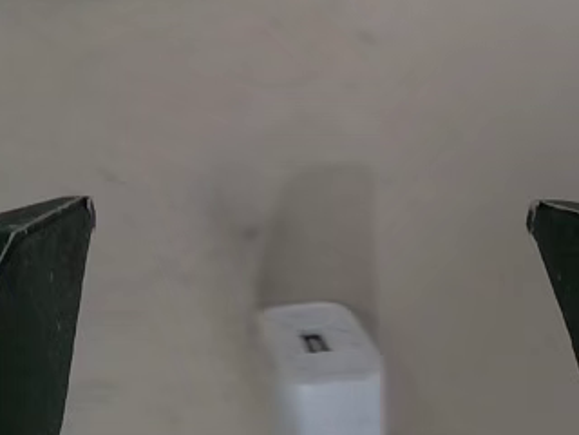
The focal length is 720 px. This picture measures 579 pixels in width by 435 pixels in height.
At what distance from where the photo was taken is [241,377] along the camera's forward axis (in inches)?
6.95

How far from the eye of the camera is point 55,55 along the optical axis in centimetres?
14.5

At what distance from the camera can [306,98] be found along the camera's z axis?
0.16 m

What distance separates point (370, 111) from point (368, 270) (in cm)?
3.9

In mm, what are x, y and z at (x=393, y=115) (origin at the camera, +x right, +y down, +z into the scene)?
(25, -24, 170)

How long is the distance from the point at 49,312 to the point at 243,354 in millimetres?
94

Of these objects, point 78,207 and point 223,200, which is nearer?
point 78,207

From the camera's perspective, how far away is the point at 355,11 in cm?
16.1

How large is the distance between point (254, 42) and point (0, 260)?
98mm

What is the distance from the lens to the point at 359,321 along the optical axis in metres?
0.18

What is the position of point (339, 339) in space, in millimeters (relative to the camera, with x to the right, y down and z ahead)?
(11, 27, 162)

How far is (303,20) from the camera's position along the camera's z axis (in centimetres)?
15.8

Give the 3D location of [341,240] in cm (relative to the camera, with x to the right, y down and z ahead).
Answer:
(1.2, 0.5, 17.5)

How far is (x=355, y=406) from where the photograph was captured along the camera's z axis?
0.497 feet

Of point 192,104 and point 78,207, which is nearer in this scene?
point 78,207

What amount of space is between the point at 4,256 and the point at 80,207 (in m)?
0.03

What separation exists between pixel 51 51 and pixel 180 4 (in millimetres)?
29

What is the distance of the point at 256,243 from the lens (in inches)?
6.70

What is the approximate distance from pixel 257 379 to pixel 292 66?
2.99 inches

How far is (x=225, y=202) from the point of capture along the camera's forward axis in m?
0.17
